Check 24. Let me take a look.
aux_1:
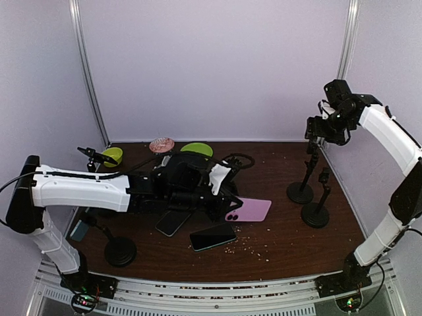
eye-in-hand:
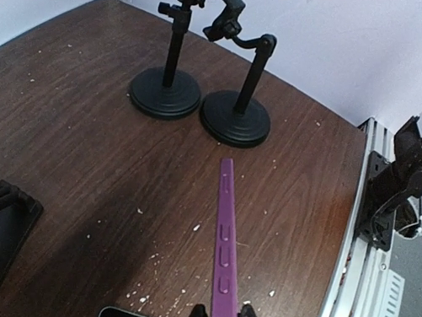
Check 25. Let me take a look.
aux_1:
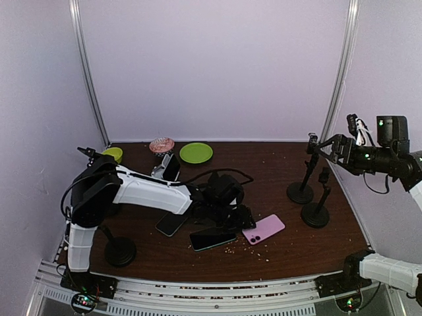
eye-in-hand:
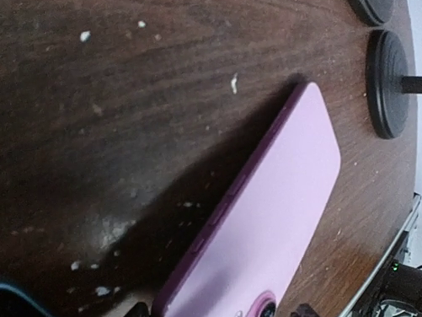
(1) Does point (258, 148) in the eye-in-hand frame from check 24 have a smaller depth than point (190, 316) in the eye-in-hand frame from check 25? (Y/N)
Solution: N
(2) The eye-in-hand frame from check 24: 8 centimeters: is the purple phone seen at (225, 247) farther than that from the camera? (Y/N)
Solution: Y
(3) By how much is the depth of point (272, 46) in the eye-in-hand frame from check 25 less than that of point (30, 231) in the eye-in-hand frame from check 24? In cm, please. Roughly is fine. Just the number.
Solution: 13
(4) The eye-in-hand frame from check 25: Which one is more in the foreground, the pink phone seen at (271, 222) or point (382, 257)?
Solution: pink phone seen at (271, 222)
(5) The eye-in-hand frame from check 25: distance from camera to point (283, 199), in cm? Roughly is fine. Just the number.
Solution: 13
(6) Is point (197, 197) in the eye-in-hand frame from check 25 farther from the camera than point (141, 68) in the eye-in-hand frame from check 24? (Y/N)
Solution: N
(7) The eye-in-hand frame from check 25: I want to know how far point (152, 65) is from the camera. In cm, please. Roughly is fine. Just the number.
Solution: 10
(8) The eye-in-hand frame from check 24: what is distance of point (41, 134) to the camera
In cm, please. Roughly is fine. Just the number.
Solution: 34
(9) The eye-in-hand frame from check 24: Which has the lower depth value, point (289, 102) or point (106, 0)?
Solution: point (289, 102)
